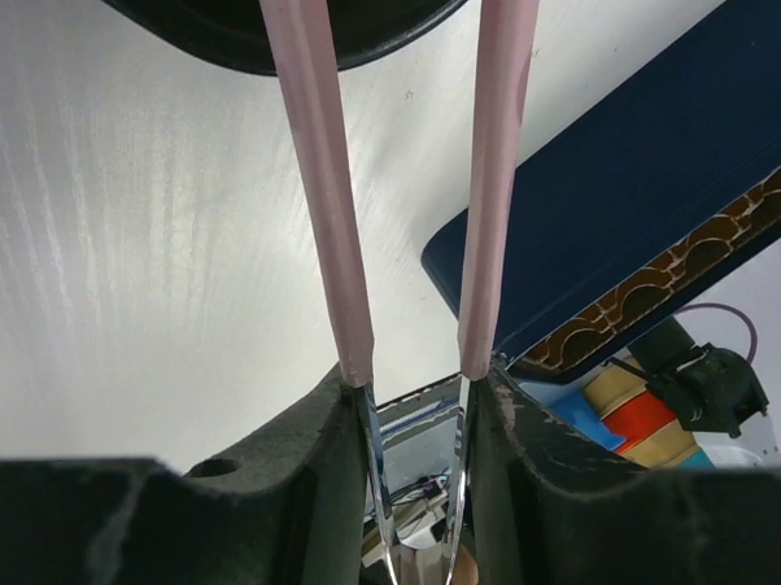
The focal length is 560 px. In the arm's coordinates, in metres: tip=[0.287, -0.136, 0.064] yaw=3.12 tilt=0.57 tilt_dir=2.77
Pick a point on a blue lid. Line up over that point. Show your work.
Blue lid: pixel (773, 90)
Spot straight below the gripper: (324, 201)
Gap right in the image ≈ 0.150 m
Gap up in the image ≈ 0.005 m
Image right, in the arm's axes = (cos(yaw), sin(yaw)) = (cos(3.12), sin(3.12)) = (-1.000, 0.022)
Image up, in the arm's axes = (-sin(yaw), cos(yaw)) = (-0.022, -1.000)
Move = gap right * image right + gap up * image up = 0.150 * (-1.000, 0.022) + 0.005 * (-0.022, -1.000) = (-0.150, -0.002) m
New position = tip + move = (0.287, -0.136) + (-0.150, -0.002) = (0.137, -0.138) m
Distance to move = sqrt((-0.150)^2 + (-0.002)^2) = 0.150 m
Already lined up (within 0.02 m)? 0.150 >= 0.02, so no
